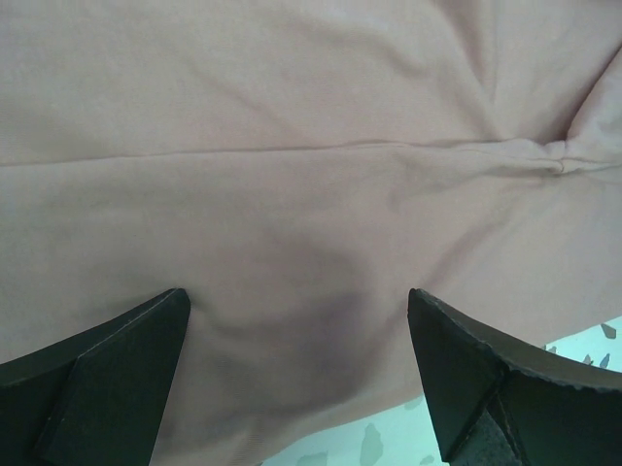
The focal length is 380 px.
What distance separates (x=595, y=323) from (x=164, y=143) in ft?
0.865

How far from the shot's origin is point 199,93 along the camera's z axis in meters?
0.152

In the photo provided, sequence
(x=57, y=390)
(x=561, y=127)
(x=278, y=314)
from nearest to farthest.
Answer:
(x=57, y=390)
(x=278, y=314)
(x=561, y=127)

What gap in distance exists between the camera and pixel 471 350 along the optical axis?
9.0cm

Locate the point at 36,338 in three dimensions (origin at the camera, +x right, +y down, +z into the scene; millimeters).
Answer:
(-101, 37, 135)

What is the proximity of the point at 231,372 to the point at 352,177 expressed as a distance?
101 mm

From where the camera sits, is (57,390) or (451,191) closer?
(57,390)

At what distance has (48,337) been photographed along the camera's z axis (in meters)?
0.136

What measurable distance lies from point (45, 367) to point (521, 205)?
0.720 ft

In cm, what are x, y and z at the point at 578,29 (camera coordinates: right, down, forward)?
(15.6, -12.4, 22.4)

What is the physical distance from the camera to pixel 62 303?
0.137 meters

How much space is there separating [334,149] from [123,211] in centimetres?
9.2

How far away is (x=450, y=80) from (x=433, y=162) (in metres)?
0.044

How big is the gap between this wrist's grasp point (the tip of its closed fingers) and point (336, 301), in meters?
0.032

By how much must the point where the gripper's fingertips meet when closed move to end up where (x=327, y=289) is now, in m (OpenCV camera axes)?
(0.013, 0.000, 0.024)

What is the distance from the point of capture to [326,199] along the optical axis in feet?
0.562

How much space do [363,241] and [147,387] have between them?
107 mm

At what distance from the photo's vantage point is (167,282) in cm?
14.9

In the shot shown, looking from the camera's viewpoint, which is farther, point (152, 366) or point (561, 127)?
point (561, 127)

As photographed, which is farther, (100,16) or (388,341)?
(388,341)

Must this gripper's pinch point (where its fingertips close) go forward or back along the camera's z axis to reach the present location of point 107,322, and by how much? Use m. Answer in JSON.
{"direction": "back", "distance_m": 0.042}

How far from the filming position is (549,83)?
21.7 cm

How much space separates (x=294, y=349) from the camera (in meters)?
0.168

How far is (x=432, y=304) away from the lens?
122 millimetres

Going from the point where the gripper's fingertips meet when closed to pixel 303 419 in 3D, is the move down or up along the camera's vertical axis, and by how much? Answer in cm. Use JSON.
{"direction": "down", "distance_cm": 5.9}

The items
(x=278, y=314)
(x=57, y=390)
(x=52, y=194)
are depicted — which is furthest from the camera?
(x=278, y=314)

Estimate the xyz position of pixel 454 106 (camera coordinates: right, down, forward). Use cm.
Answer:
(7.1, -6.7, 19.4)
